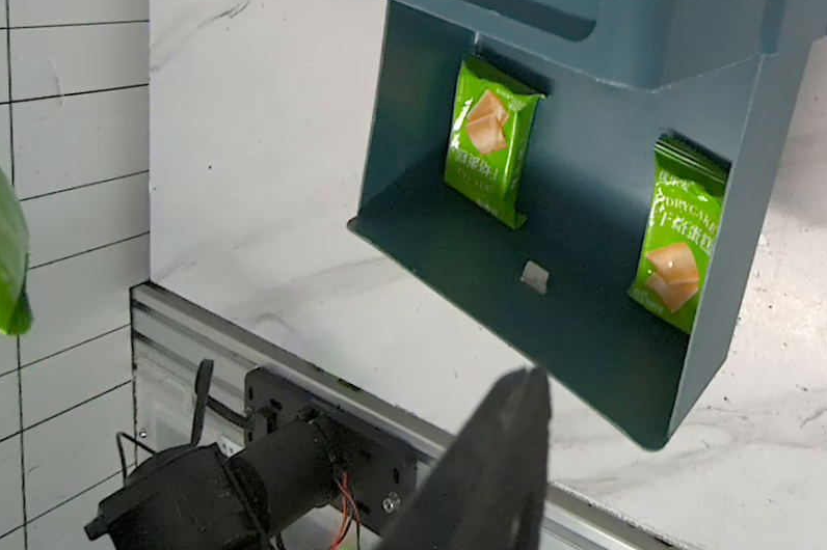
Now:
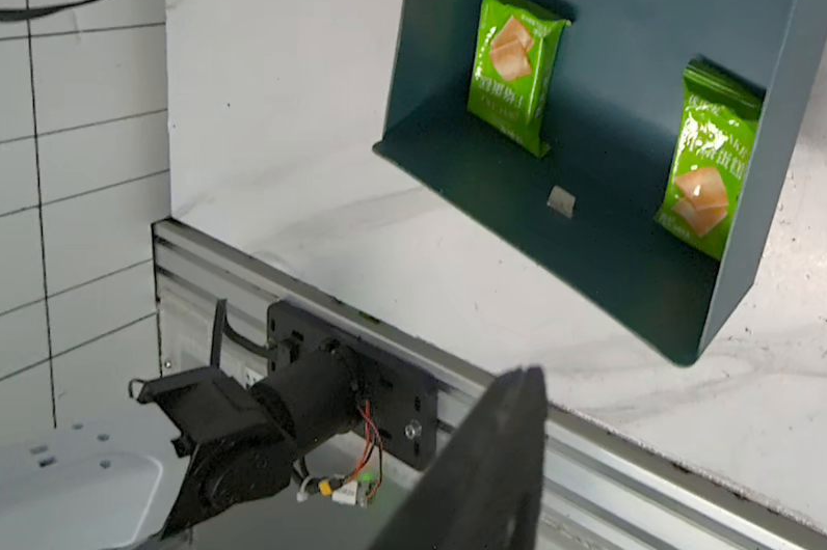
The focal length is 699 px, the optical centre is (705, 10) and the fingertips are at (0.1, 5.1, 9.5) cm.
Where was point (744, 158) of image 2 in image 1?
[712, 234]
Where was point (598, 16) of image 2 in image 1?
[572, 89]
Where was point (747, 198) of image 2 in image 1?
[716, 272]
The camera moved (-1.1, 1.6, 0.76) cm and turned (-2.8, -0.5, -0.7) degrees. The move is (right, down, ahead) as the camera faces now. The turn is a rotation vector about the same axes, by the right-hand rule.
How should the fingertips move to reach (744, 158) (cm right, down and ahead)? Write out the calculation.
Same point in image 1: (712, 234)
Lens distortion: small, but non-square pixels can throw off triangulation
Depth ≈ 29.5 cm
Right of the camera ≈ 1.6 cm
Down from the camera ≈ 5.8 cm
From the fingertips = (right, down, depth) − fingertips = (1.6, 5.8, 29.5) − (0.1, 5.1, 9.5) = (1.5, 0.7, 20.0) cm
Between the fingers? no
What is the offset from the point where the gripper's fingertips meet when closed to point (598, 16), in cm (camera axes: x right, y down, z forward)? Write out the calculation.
Same point in image 1: (572, 89)
Lens distortion: small, but non-square pixels can throw off triangulation
Depth ≈ 34.5 cm
Right of the camera = (x − centre x) × depth ÷ focal length = (598 − 705) × 34.5 ÷ 699 = -5.3 cm
Down from the camera = (y − centre y) × depth ÷ focal length = (16 − 10) × 34.5 ÷ 699 = 0.3 cm
From the fingertips = (right, down, depth) − fingertips = (-5.3, 0.3, 34.5) − (0.1, 5.1, 9.5) = (-5.4, -4.8, 25.0) cm
Between the fingers? no
